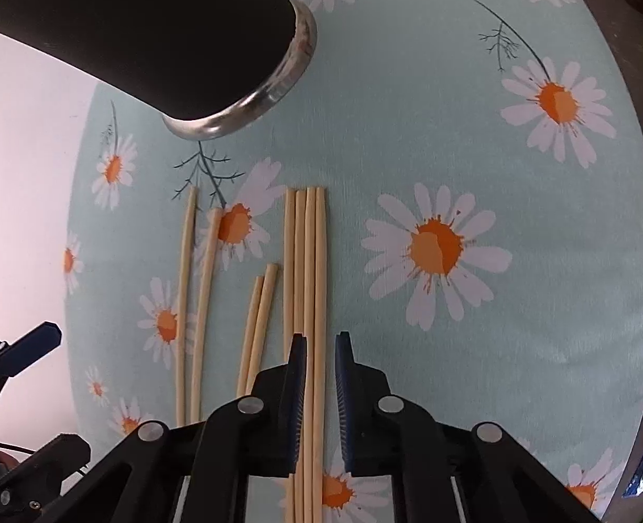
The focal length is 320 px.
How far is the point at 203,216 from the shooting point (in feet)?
0.56

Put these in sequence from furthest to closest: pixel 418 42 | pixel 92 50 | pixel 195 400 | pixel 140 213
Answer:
pixel 140 213 → pixel 195 400 → pixel 418 42 → pixel 92 50

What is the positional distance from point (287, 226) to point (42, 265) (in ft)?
4.45

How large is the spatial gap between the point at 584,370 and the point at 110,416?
315 millimetres

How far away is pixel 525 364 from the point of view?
0.11 m

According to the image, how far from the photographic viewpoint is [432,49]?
5.17 inches

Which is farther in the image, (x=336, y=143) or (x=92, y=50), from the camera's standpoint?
(x=336, y=143)

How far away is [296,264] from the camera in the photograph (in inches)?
5.81

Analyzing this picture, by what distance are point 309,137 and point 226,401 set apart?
14.6 cm

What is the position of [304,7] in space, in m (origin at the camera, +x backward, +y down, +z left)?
(-0.155, -0.159, 0.010)

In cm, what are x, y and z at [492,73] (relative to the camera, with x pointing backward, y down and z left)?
(-12.1, -9.2, -8.4)

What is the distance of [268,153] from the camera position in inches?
6.23

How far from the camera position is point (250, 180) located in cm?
16.0

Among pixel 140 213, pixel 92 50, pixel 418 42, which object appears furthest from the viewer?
pixel 140 213

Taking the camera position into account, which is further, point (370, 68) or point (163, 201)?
point (163, 201)

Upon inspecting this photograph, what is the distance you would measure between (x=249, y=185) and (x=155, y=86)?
0.07 metres

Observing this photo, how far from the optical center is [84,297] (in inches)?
8.39

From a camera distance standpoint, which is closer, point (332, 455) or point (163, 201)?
point (332, 455)

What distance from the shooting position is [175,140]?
0.18 metres

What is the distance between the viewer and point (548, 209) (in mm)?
112

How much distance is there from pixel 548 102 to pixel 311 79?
0.12 m

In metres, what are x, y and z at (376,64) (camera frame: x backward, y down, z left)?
(-0.141, -0.101, -0.028)

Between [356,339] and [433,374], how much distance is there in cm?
3.8
